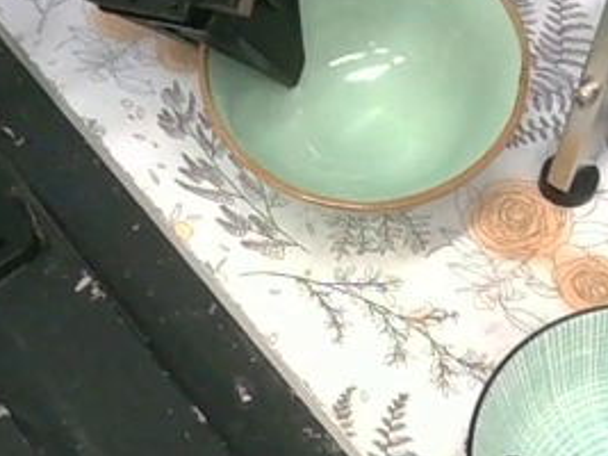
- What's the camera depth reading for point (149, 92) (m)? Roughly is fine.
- 0.46m.
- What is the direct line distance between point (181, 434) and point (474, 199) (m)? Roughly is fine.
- 0.16m.
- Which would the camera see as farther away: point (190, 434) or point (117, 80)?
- Point (117, 80).
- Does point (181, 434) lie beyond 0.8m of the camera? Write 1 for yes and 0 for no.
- 0
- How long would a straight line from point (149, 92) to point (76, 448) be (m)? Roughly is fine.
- 0.18m.
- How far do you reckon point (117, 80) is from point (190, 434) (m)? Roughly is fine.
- 0.19m.
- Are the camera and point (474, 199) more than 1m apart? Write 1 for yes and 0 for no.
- 0
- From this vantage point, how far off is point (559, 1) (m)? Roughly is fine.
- 0.48m.
